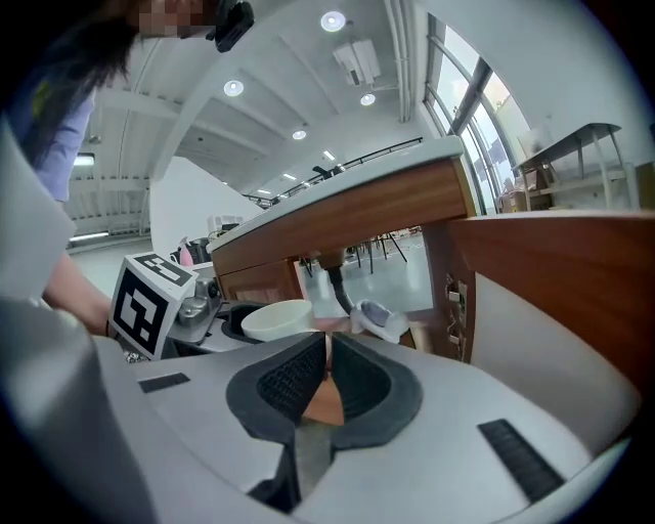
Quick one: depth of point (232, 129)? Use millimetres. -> 4510 millimetres
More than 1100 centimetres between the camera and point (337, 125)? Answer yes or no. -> No
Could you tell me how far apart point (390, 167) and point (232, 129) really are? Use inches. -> 300.0 inches
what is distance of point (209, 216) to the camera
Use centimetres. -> 333.0 centimetres
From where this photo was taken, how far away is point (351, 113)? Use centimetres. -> 506.8 centimetres
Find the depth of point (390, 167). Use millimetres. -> 173 millimetres
